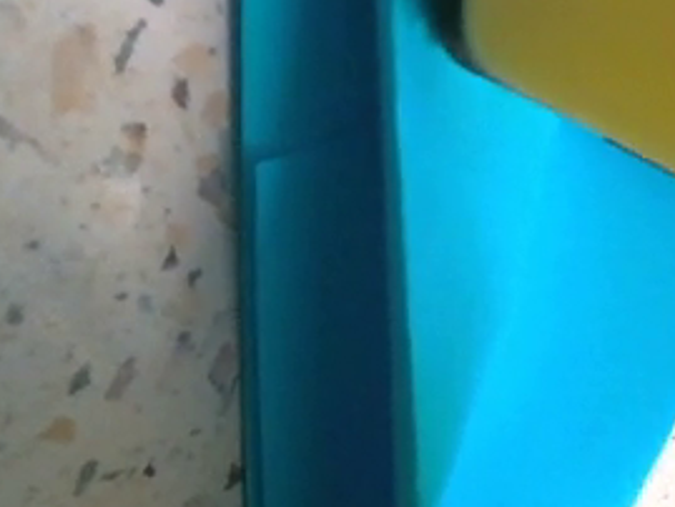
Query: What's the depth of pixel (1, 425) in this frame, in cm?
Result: Roughly 6.2 centimeters
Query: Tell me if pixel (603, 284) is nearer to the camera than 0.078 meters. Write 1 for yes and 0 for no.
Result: 0
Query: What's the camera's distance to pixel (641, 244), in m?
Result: Roughly 0.119 meters
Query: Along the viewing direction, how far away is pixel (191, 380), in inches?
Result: Roughly 2.9 inches
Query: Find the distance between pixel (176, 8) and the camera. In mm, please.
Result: Roughly 65 millimeters
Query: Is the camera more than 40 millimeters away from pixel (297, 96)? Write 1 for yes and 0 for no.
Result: 1
